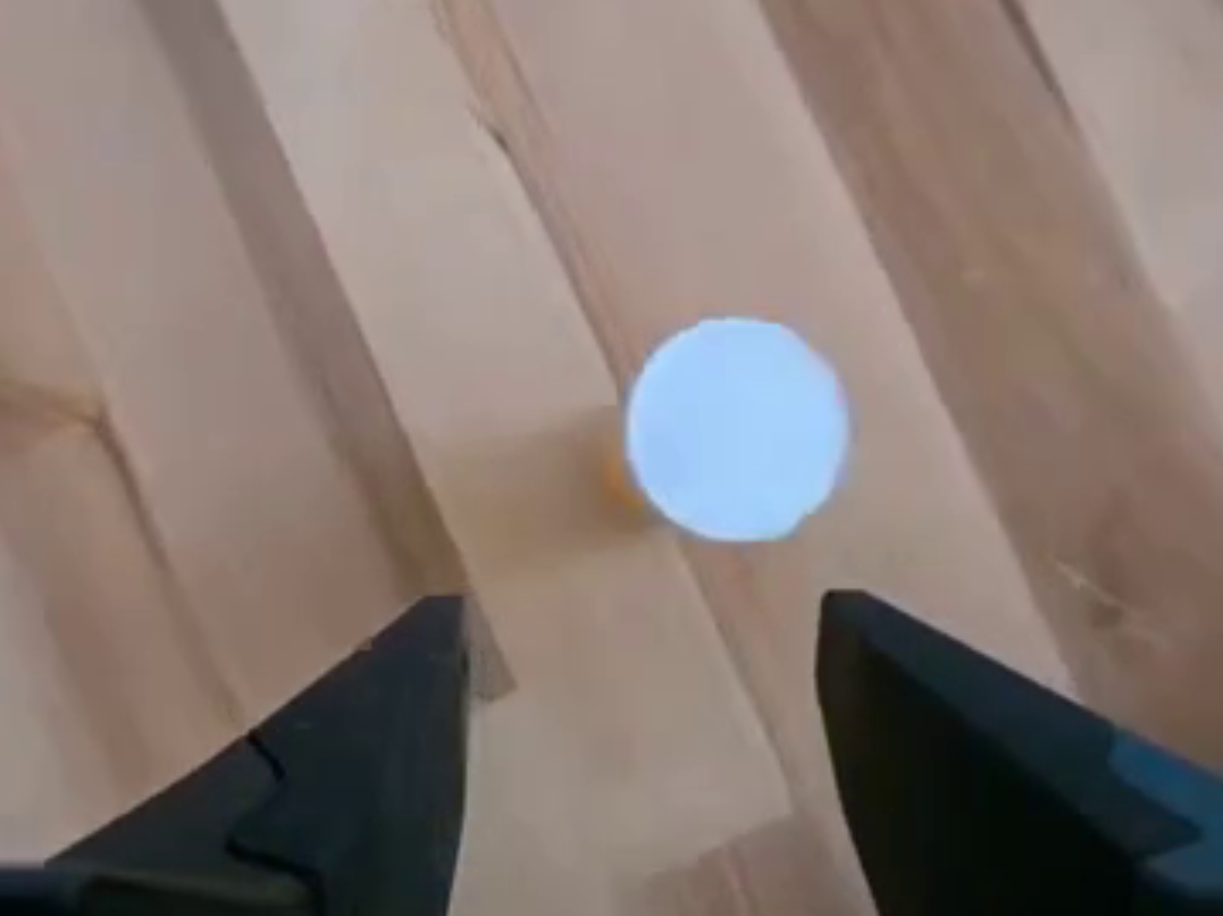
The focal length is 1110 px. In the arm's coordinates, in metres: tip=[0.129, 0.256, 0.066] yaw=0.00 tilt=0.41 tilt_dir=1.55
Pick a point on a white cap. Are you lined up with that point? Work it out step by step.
White cap: pixel (734, 400)
Spot straight below the gripper: (613, 578)
Error right in the picture ≈ 0.011 m
Error up in the picture ≈ 0.026 m
Picture right, in the arm's axes = (cos(yaw), sin(yaw)) = (cos(0.00), sin(0.00)) = (1.000, 0.000)
Picture up, in the arm's axes = (-sin(yaw), cos(yaw)) = (0.000, 1.000)
Move = error right * picture right + error up * picture up = 0.011 * (1.000, 0.000) + 0.026 * (0.000, 1.000) = (0.011, 0.026) m
Goal = tip + move = (0.129, 0.256) + (0.011, 0.026) = (0.140, 0.282) m
Length of the move = sqrt(0.011^2 + 0.026^2) = 0.028 m
Lined up (within 0.02 m)? 0.028 >= 0.02, so no
